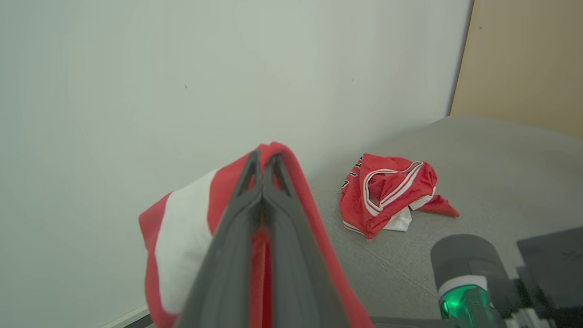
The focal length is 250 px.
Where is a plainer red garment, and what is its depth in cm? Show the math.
Pixel: (389, 184)
Edges: (339, 205), (436, 178)
Size in pixels = √((436 − 339)² + (205 − 178)²) = 101 px
Physical size ≈ 20.0 cm
Distance from the camera = focal length × physical size ÷ size in pixels = 250 × 20.0 ÷ 101 = 49.5 cm
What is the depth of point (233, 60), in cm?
57.8
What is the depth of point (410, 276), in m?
0.408
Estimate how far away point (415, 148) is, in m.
0.770
